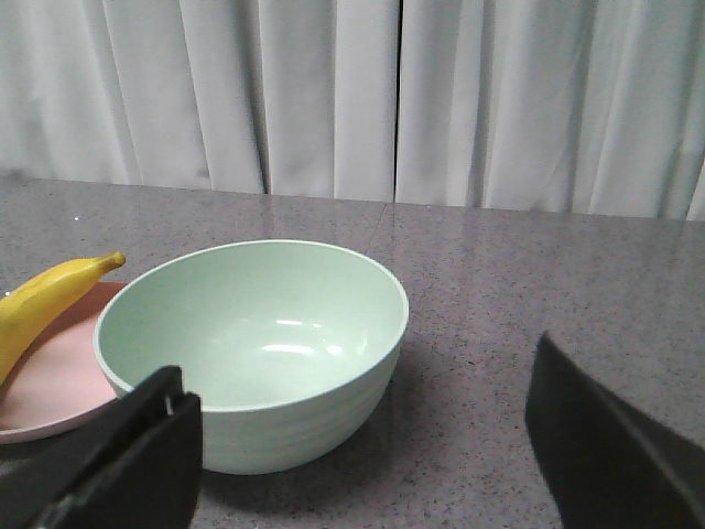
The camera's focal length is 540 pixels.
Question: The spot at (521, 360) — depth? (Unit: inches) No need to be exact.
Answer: Looks like 18in.

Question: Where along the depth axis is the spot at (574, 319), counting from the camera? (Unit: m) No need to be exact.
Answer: About 0.51m from the camera.

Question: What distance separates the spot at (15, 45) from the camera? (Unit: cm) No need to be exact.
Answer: About 80cm.

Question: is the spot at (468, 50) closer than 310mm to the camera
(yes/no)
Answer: No

